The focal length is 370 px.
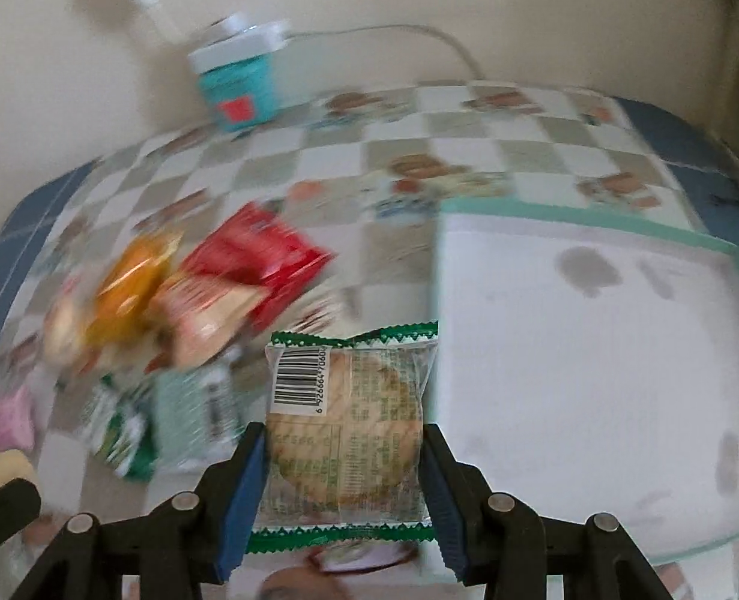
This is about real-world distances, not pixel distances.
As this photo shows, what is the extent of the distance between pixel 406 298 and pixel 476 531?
18.3 cm

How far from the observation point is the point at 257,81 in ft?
1.198

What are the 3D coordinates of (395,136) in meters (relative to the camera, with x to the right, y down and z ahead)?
(0.029, -0.169, 0.355)

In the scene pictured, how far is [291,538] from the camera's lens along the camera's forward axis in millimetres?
101

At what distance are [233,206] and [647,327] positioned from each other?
35.6 cm

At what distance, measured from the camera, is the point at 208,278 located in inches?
8.59

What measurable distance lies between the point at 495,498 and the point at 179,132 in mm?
565

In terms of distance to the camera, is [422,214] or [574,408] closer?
[574,408]

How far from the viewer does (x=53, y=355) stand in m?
0.215

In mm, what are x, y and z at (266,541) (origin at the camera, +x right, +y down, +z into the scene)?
(-33, 79, 99)

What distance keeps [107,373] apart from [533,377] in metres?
0.305

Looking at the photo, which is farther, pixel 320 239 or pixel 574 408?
pixel 320 239

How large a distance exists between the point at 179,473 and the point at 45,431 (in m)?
0.158

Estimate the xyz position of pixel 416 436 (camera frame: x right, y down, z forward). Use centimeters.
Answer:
(1.5, 4.0, 10.5)

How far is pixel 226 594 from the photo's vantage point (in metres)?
0.143

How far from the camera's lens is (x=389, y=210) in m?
0.290

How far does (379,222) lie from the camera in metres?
0.283

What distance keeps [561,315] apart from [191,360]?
230mm

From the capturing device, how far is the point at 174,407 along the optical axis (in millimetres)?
184

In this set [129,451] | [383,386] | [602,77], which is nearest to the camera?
[383,386]

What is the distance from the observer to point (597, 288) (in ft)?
0.744

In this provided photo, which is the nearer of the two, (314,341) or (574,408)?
(314,341)

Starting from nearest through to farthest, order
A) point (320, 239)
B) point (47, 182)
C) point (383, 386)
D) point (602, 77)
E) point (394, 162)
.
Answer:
1. point (383, 386)
2. point (320, 239)
3. point (394, 162)
4. point (602, 77)
5. point (47, 182)
